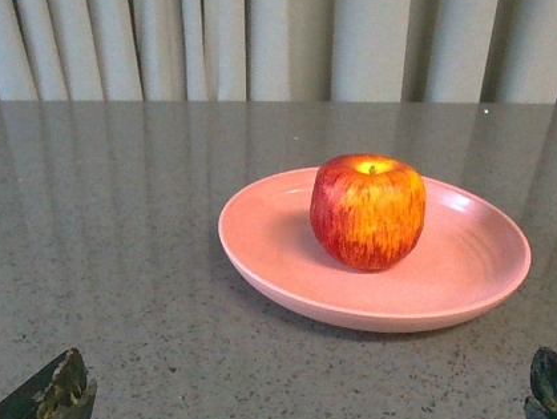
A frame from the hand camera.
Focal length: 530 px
Prompt: From the camera's point of view, is the spot at pixel (45,121) or the plate at pixel (463,278) farther away?
[A] the spot at pixel (45,121) [B] the plate at pixel (463,278)
Response: A

Prompt: Tell me the distance between the camera and the apple at pixel (368,212).
[A] 0.17 m [B] 0.31 m
Response: B

Prompt: Between the spot at pixel (83,309) and the plate at pixel (463,278), what's the distance?
[A] 0.11 m [B] 0.23 m
Response: B

Prompt: Tell me the distance between the camera and the spot at pixel (186,265).
[A] 0.09 m [B] 0.68 m [C] 0.35 m [D] 0.18 m
Response: C

Prompt: Give me the difference in range between the spot at pixel (500,168) and the spot at pixel (291,266), the first being farther.
[A] 0.19 m [B] 0.12 m [C] 0.29 m [D] 0.45 m
Response: A

